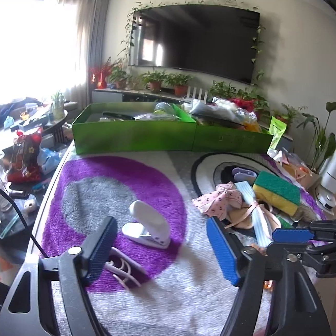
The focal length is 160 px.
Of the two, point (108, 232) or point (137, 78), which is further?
point (137, 78)

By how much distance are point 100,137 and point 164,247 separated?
0.789ft

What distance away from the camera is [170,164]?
31.3 cm

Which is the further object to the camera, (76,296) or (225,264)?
(225,264)

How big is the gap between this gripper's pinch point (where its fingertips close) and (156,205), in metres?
0.093

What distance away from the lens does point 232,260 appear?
66 mm

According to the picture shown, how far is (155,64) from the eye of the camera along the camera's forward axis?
169.5 centimetres

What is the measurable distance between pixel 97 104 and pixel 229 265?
49.7 cm

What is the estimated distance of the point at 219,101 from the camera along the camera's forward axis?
0.431 meters

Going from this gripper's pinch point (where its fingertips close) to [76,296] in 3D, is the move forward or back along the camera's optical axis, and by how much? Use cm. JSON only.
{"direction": "back", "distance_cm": 9.2}

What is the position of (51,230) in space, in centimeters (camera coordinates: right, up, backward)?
(-15.1, -7.8, -15.4)

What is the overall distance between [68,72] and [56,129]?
1786mm

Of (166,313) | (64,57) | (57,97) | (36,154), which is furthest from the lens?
(64,57)

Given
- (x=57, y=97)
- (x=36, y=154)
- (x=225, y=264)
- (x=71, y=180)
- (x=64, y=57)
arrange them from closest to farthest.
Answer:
(x=225, y=264)
(x=71, y=180)
(x=36, y=154)
(x=57, y=97)
(x=64, y=57)

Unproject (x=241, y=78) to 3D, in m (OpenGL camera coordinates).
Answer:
(0.766, 0.943, -1.339)

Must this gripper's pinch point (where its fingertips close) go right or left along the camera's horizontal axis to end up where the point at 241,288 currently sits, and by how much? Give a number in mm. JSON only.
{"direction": "right", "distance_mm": 37}

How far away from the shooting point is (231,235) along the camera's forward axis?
8.6cm

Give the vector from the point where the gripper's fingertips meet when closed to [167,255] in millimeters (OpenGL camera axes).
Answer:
(4, -56, -30)

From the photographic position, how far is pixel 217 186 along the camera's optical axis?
0.858ft

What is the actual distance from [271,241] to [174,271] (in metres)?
0.131

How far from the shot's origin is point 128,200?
22.1 cm

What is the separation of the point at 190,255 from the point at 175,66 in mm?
1936

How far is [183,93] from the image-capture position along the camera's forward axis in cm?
162.6

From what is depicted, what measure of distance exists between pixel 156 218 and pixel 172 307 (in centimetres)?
9.6

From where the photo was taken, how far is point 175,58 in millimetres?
1552

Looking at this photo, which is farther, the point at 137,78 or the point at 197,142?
the point at 137,78

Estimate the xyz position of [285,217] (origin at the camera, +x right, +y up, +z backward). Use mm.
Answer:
(209, -84, -217)
